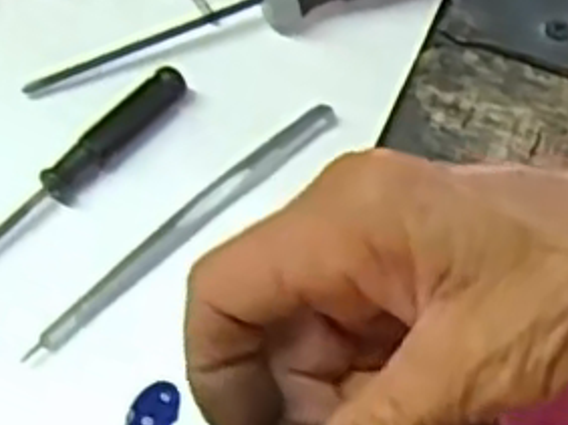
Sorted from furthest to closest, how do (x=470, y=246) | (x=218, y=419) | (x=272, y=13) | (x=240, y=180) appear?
(x=272, y=13) → (x=240, y=180) → (x=218, y=419) → (x=470, y=246)

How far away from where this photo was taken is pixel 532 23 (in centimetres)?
36.0

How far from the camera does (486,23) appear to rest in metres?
0.36

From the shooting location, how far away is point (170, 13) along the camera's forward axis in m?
0.37

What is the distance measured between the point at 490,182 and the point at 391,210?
2.1 centimetres

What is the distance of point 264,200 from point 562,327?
12.0cm

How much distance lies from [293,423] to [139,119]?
116 millimetres

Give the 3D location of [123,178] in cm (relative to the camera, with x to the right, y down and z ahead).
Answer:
(-4.4, -0.9, 33.2)

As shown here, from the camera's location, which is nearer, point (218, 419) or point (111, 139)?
point (218, 419)

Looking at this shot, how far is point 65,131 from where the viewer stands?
335 mm

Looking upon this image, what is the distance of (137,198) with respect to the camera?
33.0cm

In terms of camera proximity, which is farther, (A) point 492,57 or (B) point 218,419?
(A) point 492,57

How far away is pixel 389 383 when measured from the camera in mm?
236

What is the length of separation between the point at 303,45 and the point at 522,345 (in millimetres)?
162

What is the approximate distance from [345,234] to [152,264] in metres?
0.09

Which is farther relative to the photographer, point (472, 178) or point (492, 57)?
point (492, 57)

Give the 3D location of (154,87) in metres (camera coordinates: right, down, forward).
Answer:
(-0.037, -0.035, 0.341)

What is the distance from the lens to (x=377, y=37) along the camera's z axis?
358 millimetres

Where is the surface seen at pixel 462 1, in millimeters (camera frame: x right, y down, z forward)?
(55, -65, 364)

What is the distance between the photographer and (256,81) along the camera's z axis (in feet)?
1.15

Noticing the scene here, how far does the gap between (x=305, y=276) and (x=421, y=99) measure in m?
0.13

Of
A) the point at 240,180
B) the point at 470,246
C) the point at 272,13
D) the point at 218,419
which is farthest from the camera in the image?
the point at 272,13

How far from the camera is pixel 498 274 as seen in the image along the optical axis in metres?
0.23
